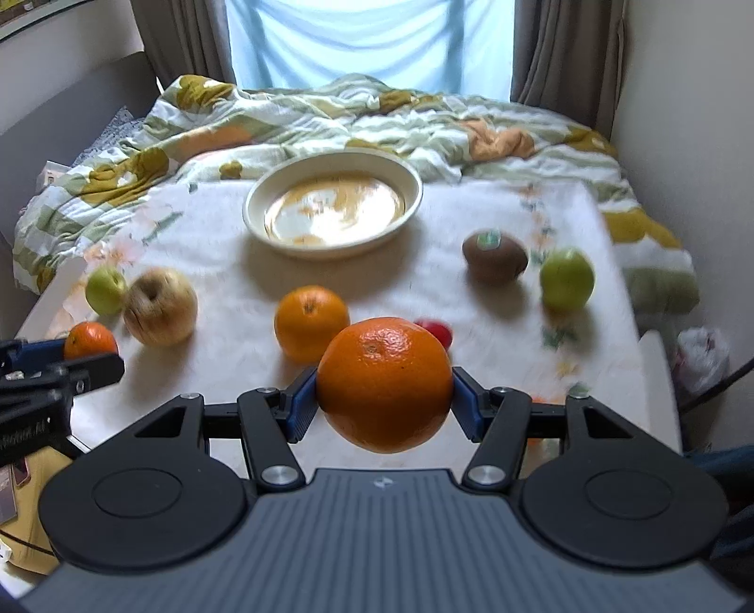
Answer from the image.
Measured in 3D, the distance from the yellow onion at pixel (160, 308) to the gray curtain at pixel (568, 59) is one thousand four hundred seventy-four millimetres.
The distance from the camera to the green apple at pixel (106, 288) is two hundred eighty millimetres.
